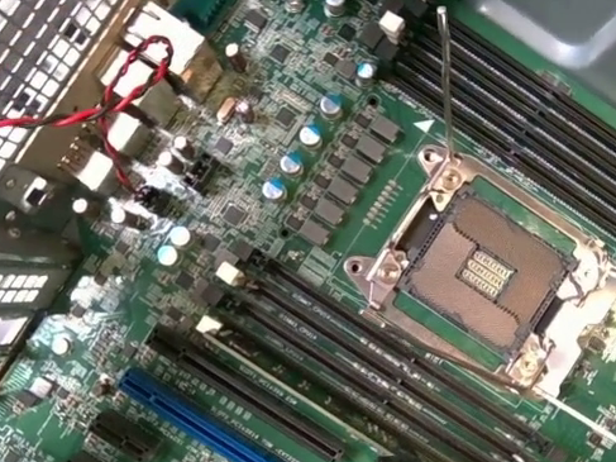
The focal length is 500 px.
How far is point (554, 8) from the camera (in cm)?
19.0
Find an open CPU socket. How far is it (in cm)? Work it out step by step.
Position in the image: (490, 268)
Edge pixels: (401, 222), (580, 340)
Span in pixels = sqrt((580 - 401)^2 + (340 - 222)^2) = 214 px
Actual span: about 8.7 cm
Depth = focal length * actual span / span in pixels = 500 * 8.7 / 214 = 20.3 cm
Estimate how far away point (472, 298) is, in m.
0.21
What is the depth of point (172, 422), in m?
0.20
